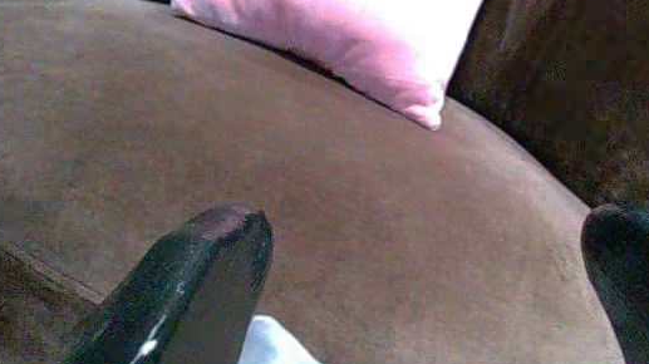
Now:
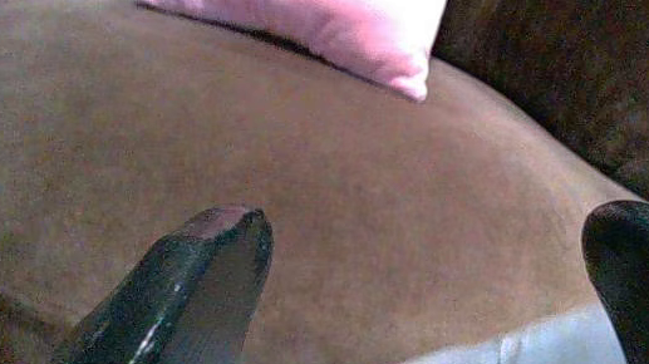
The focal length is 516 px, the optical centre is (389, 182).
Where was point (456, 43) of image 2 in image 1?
[471, 84]
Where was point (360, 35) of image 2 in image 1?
[382, 62]
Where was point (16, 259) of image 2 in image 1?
[37, 225]
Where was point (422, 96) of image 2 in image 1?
[436, 125]
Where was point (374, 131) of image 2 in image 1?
[388, 149]
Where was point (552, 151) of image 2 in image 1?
[558, 192]
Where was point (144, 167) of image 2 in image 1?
[168, 155]
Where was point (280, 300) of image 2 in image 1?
[283, 292]
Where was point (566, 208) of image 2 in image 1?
[568, 243]
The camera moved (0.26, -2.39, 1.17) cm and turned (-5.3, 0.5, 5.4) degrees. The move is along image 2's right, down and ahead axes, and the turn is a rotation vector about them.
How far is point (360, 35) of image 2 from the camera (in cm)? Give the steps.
Match in image 1: (382, 62)
Lens distortion: small
Without the rotation = (382, 62) rotated by (5.3, -0.5, -5.4) degrees = (363, 12)
Disparity in y = 12 − 35 = -23 px
Pixels from centre = 12 − 182 = -170 px
Depth = (focal length × move down − pixels from centre × move ahead) / disparity = (516 × (-2.39) − (-170) × 1.17) / (-23) = (-1233.24 − (-198.9)) / (-23) = -1034.34 / (-23) = 45.0 cm
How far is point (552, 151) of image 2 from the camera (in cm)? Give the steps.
Match in image 1: (558, 192)
Lens distortion: small
Without the rotation = (558, 192) rotated by (5.3, -0.5, -5.4) degrees = (552, 129)
Disparity in y = 129 − 151 = -22 px
Pixels from centre = 129 − 182 = -53 px
Depth = (focal length × move down − pixels from centre × move ahead) / disparity = (516 × (-2.39) − (-53) × 1.17) / (-22) = (-1233.24 − (-62.01)) / (-22) = -1171.23 / (-22) = 53.2 cm
